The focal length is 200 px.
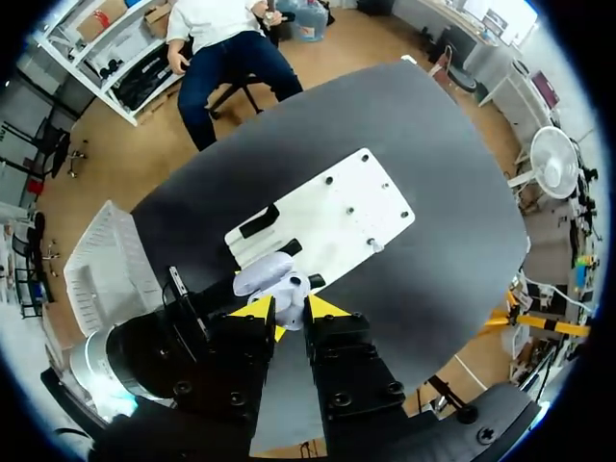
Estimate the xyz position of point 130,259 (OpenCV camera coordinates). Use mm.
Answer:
(-309, 65, 282)

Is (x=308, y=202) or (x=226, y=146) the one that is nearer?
(x=308, y=202)

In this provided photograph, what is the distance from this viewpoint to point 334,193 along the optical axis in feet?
1.083

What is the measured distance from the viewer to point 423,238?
0.319 meters

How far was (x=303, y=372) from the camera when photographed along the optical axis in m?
0.296

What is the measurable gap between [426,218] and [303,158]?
9.96 inches

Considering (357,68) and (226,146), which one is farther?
(357,68)

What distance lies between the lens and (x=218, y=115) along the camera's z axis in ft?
3.939

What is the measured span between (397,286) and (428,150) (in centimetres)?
28.3

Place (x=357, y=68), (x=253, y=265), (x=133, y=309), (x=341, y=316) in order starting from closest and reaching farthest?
(x=341, y=316) < (x=253, y=265) < (x=133, y=309) < (x=357, y=68)

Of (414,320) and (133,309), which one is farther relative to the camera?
(133,309)

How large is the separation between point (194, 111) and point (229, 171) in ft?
2.223

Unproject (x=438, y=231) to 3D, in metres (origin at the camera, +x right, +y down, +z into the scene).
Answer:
(0.268, 0.014, 0.319)

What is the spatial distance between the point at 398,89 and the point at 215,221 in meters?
0.507

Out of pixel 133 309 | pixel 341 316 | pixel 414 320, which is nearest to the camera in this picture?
pixel 341 316

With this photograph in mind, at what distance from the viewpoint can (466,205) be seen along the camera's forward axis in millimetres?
323

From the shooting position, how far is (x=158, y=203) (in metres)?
0.352

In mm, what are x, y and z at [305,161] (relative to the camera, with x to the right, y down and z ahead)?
(15, -111, 347)

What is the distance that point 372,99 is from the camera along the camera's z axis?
0.362 m

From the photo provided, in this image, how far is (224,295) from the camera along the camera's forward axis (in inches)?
6.03

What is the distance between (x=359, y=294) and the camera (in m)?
0.312

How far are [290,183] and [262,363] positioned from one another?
0.305 meters

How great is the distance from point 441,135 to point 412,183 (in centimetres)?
17.1
